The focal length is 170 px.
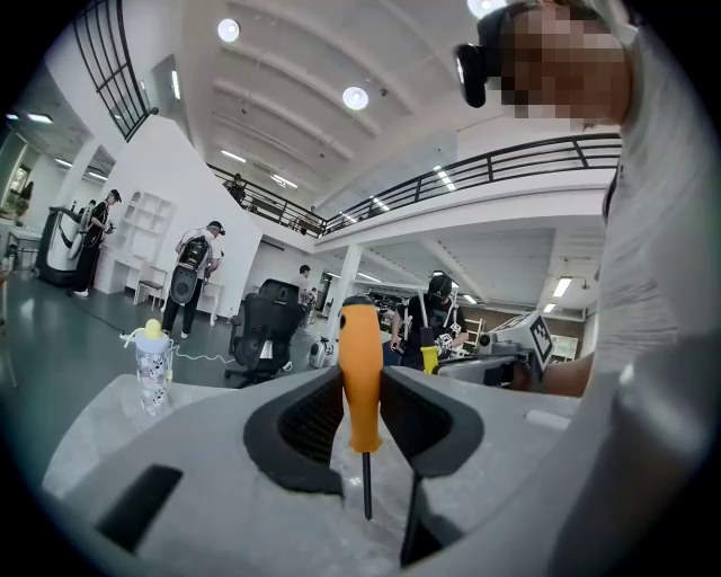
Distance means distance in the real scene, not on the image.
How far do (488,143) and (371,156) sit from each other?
3.547m

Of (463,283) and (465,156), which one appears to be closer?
(465,156)

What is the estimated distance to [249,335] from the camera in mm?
1252

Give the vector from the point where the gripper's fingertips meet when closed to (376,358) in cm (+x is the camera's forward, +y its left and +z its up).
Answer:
(-1.3, -0.1, 0.6)

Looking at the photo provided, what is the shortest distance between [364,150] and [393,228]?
13.659 ft

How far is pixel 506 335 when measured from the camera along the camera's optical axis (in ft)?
0.619

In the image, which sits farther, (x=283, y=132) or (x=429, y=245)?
(x=283, y=132)

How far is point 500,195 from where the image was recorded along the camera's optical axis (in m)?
1.423

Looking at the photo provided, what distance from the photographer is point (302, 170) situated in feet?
19.630

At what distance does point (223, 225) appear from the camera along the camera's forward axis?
2.797 m

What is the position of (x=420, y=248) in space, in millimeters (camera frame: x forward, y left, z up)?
(3490, -1279, 702)

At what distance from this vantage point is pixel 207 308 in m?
2.633

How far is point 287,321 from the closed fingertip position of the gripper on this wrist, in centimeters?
145.0

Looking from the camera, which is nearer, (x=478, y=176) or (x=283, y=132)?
(x=478, y=176)

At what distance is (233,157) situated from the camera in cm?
488.1

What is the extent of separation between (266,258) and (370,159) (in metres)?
4.512

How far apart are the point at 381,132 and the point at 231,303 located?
6.249 metres

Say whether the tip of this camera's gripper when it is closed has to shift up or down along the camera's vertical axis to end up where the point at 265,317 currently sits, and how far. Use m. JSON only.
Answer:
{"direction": "down", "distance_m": 0.245}

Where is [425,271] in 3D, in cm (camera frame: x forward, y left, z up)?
(478.0, -187.9, 29.3)

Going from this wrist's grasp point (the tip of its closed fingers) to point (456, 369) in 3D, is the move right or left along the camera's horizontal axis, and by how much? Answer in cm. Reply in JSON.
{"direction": "right", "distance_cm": 8.3}

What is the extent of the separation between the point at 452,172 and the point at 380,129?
11.467ft

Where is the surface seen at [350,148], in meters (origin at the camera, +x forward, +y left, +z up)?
(4.938, 0.364, 4.591)

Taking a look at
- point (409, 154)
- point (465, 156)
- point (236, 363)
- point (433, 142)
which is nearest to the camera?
point (236, 363)

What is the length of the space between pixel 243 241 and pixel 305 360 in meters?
2.736

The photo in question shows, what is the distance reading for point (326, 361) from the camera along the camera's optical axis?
2571mm

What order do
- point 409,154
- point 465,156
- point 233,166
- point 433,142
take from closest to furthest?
point 465,156, point 433,142, point 409,154, point 233,166

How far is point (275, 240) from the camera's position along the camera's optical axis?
4886 millimetres
